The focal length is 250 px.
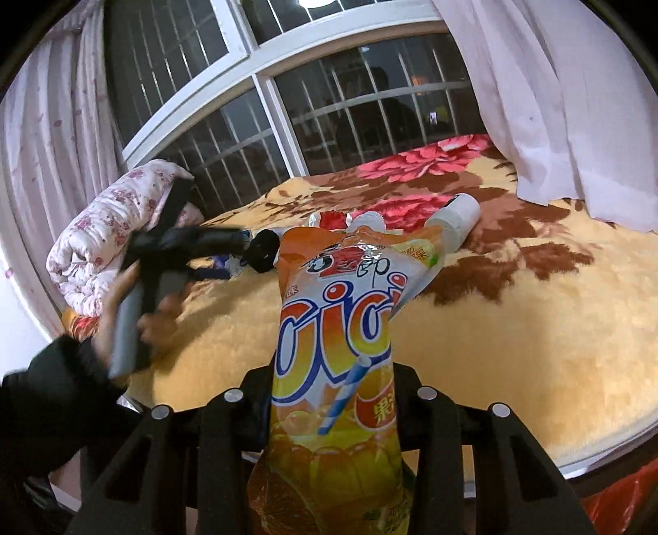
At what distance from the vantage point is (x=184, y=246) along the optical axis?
0.208m

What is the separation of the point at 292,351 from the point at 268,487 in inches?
2.01

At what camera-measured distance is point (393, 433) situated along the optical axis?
69 mm

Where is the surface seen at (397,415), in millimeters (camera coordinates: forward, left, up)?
(75, -22, -44)

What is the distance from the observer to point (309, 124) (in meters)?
0.728

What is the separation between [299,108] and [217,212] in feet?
2.027

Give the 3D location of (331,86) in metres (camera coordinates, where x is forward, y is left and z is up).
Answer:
(0.624, -0.001, 0.632)

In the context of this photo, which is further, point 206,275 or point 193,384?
point 206,275

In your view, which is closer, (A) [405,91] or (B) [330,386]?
(B) [330,386]

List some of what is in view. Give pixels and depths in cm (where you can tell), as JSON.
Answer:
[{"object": "white bottle", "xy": [456, 218], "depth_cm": 25.3}, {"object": "yellow floral blanket", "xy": [514, 329], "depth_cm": 12.9}, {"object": "red bag", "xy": [617, 498]}, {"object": "folded floral quilt", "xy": [111, 230]}, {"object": "barred window", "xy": [288, 136]}]

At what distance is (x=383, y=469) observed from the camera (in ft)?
0.206

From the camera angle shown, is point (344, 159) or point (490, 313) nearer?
point (490, 313)

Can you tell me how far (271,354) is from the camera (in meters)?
0.193

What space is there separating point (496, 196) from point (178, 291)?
18.39 inches

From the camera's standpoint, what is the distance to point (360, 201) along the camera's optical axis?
0.485 metres

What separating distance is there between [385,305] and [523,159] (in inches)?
15.71

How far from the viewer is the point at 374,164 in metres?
0.645

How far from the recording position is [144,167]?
2.135ft
